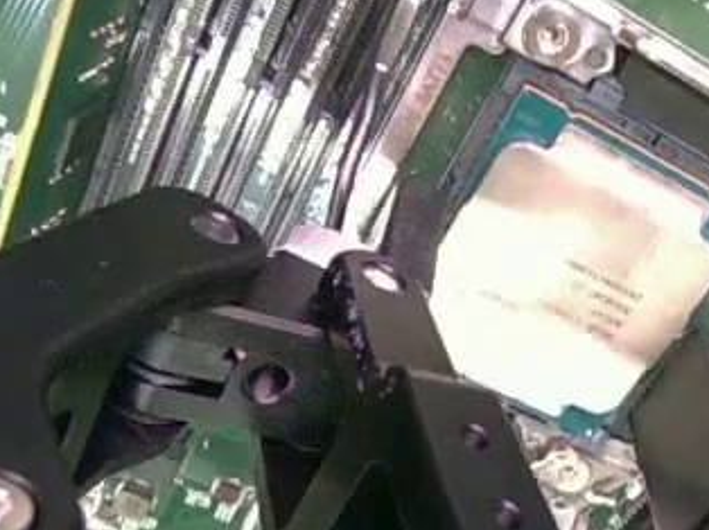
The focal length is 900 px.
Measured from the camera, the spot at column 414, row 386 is 8.7 cm away.
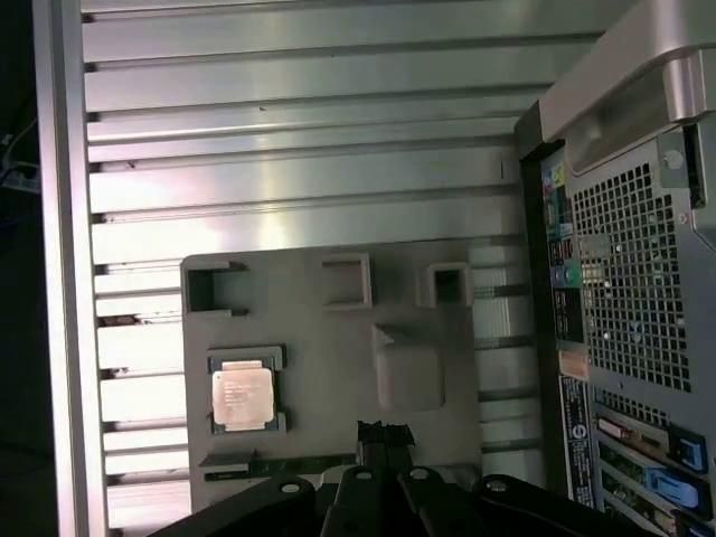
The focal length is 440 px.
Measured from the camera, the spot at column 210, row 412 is 32.5 cm away.
